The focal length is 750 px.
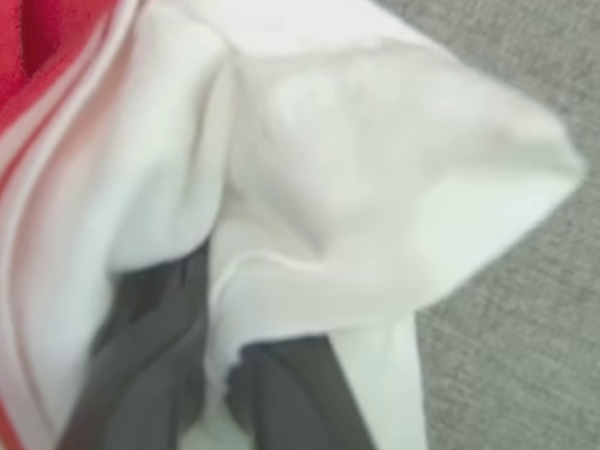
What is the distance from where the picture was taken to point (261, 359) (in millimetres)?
78

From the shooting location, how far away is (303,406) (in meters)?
0.072

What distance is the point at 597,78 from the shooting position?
0.423 feet

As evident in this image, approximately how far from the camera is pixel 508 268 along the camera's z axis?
0.124 metres
